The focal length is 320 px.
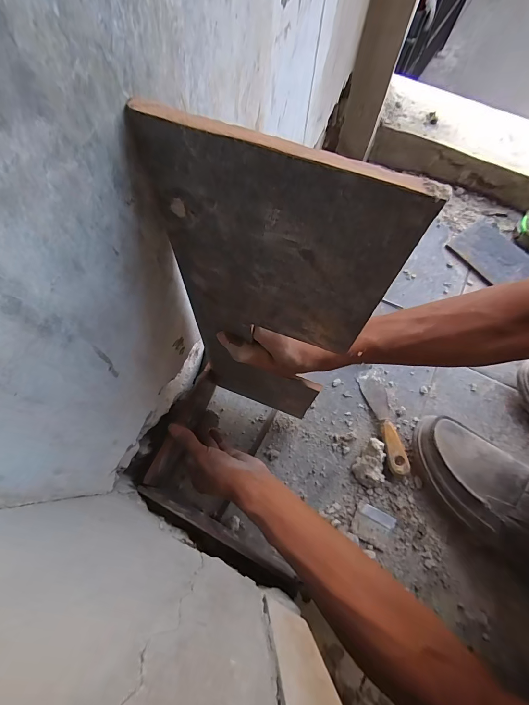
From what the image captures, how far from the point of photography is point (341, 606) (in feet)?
0.870

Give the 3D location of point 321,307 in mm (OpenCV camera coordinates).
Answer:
(38, -29, 211)

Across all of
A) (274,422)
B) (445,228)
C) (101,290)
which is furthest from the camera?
(445,228)

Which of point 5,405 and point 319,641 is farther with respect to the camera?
point 319,641

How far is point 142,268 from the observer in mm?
204

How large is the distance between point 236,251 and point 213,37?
0.115 metres

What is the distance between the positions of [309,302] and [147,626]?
189mm

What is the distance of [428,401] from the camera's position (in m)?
0.502

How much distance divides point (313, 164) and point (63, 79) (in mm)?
96

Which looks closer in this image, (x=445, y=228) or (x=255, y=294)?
(x=255, y=294)

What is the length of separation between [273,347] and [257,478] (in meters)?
0.153

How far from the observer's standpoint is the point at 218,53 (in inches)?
7.59

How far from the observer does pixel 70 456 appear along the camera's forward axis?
0.206 meters

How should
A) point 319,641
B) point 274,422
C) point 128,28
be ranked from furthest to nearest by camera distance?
1. point 274,422
2. point 319,641
3. point 128,28

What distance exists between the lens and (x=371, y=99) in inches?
22.89

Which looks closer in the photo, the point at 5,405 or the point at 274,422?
the point at 5,405

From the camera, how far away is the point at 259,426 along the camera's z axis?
48.9cm

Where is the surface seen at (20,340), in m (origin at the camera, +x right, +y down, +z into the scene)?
(-0.108, -0.005, 0.137)

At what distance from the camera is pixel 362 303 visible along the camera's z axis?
194 mm

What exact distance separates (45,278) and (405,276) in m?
0.587

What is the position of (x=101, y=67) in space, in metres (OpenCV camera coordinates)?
(-0.064, -0.112, 0.128)

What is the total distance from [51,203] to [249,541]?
1.365ft

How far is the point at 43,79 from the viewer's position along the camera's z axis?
109 millimetres
